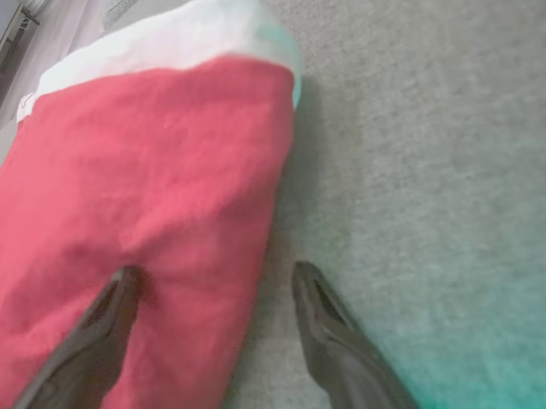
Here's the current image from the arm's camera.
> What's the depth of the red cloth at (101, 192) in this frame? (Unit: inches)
4
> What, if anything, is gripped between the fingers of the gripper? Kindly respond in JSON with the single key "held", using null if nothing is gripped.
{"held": null}
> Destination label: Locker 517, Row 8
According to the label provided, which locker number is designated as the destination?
Locker 517
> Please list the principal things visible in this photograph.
Red and white fabric item, grey-green textured surface, two dark gripper fingers
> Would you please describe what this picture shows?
A red fabric item with a white band lies on a grey-green textured surface, with two dark gripper fingers extending into view from below.
